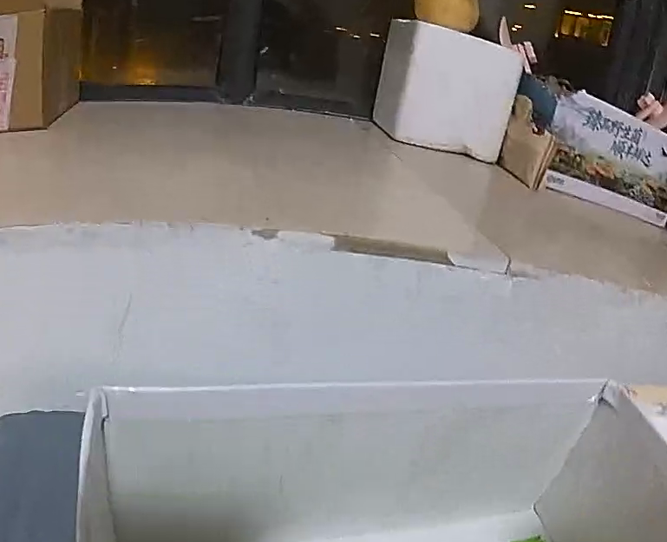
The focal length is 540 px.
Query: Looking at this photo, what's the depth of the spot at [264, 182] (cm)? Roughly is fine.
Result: Approx. 45 cm.
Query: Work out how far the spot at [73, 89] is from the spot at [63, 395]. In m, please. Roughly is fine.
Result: Approx. 0.53 m.
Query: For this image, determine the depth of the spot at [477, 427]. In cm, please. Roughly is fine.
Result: Approx. 27 cm.
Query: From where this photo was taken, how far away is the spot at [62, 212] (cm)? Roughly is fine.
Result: Approx. 34 cm.
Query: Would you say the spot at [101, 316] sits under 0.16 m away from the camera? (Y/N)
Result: N.
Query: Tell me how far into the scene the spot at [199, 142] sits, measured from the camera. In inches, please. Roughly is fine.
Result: Approx. 22 in.
